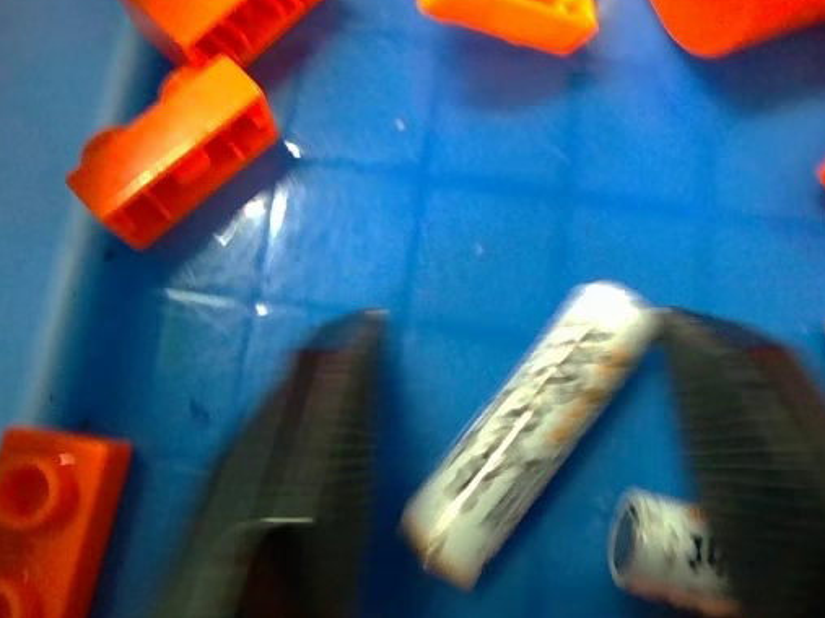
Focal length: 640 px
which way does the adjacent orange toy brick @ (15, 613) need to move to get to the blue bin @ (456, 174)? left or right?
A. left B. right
B
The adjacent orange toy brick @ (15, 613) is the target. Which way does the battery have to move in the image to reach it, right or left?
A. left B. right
A
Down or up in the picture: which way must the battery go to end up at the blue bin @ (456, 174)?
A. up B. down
A
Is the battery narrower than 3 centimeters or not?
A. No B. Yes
B
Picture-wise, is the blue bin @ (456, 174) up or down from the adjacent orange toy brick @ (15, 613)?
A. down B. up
B
